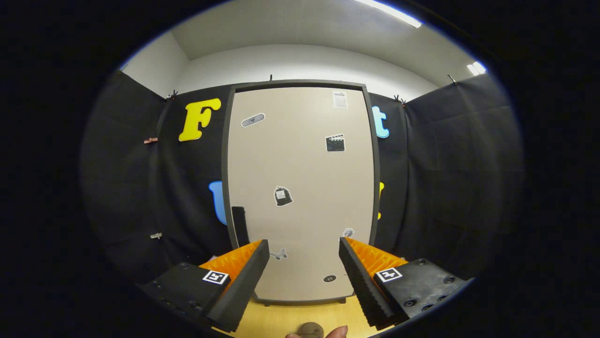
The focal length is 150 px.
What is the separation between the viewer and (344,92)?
12.53 inches

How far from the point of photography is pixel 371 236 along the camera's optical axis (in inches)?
12.70

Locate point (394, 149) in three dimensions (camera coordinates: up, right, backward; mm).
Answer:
(195, 608, -884)

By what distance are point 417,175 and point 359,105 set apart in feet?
2.71

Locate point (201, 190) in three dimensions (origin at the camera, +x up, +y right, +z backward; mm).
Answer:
(-98, -559, -703)

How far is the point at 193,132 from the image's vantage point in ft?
2.27

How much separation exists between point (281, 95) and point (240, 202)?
11.63 inches

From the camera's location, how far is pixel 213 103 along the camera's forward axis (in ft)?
2.32

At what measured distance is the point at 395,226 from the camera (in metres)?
0.92

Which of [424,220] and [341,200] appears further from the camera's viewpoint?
[424,220]

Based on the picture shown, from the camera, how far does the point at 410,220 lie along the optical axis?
849mm

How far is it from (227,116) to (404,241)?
1.31 m

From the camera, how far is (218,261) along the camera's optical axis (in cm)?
8.8

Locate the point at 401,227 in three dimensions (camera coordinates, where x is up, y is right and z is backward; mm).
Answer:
(-453, 736, -917)

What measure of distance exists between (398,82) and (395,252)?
5.273 feet

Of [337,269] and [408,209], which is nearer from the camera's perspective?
[337,269]

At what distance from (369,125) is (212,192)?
793 mm

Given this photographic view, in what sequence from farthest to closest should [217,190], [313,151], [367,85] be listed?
[367,85] > [217,190] > [313,151]

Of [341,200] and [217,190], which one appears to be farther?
[217,190]

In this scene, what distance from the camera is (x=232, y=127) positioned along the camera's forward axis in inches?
12.22

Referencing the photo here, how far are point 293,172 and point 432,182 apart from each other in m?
0.90

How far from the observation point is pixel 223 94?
717 mm

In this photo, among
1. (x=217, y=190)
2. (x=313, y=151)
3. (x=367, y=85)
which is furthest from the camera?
(x=367, y=85)
